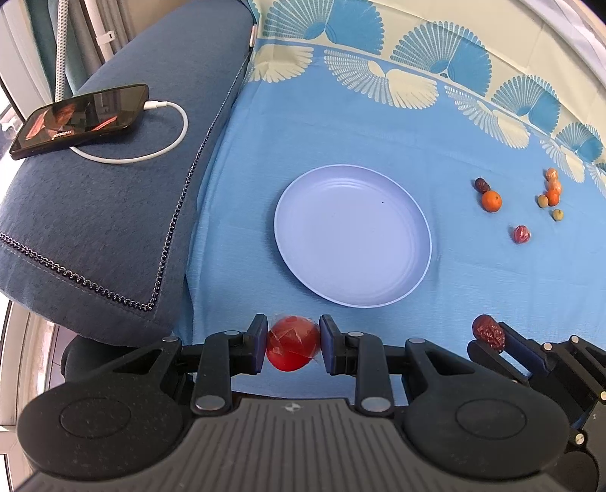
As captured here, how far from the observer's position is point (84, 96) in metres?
0.208

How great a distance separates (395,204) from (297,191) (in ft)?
0.464

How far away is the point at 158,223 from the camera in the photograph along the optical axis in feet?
0.869

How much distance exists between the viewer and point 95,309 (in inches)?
7.18

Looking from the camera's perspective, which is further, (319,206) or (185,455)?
(319,206)

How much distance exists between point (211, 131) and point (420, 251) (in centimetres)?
34.2

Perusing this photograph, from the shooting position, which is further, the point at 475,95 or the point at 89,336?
the point at 475,95

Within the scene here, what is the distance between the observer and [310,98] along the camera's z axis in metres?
0.483

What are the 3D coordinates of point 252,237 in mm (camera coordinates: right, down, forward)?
(-52, -18, 343)

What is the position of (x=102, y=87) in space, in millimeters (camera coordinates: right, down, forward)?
(-229, -195, 231)

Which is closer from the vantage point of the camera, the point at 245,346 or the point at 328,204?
the point at 245,346

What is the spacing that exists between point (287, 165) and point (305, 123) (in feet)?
0.355

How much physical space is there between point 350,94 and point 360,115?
7.2cm

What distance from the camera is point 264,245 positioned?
341 millimetres

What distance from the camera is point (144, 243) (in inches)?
9.52

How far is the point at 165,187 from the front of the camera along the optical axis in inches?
10.76

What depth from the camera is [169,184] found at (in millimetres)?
281
